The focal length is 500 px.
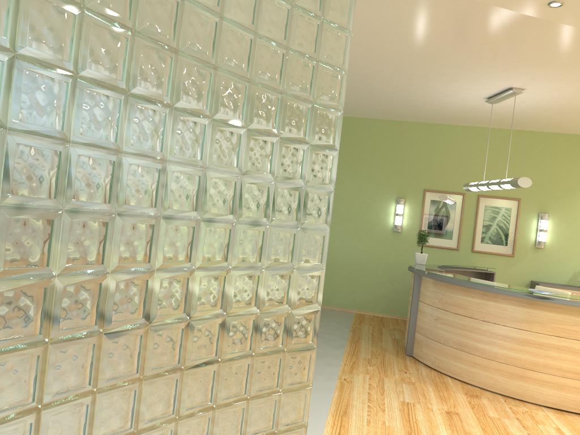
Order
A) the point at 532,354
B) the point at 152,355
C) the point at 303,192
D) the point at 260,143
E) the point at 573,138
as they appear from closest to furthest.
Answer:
the point at 152,355 → the point at 260,143 → the point at 303,192 → the point at 532,354 → the point at 573,138

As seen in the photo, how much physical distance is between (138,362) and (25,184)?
770mm

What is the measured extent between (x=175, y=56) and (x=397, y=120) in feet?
24.8

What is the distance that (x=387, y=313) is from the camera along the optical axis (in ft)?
29.3

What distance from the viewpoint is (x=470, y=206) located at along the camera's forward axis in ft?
28.5

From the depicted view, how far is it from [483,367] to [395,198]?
158 inches

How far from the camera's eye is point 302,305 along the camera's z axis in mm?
2456

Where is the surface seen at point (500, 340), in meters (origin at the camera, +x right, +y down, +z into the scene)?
(2.23, 1.30, 5.31)

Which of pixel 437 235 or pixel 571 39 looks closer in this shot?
pixel 571 39

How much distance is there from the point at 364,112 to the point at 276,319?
22.2 ft

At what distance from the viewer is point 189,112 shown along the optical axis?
188 cm

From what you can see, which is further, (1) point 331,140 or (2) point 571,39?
(2) point 571,39

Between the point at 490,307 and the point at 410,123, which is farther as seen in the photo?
the point at 410,123

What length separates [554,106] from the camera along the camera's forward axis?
6858mm

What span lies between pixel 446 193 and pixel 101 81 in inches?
312

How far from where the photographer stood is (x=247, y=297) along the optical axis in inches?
87.4

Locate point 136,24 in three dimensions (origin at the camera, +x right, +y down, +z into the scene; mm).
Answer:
(-505, -634, 1651)

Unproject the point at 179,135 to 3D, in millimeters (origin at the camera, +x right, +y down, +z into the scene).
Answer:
(-408, -303, 1860)

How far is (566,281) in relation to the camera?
8419 millimetres

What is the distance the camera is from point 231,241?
83.4 inches

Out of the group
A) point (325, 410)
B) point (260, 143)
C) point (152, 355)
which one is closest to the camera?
point (152, 355)

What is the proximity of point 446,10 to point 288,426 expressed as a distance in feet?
11.6

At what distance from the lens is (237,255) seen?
84.5 inches
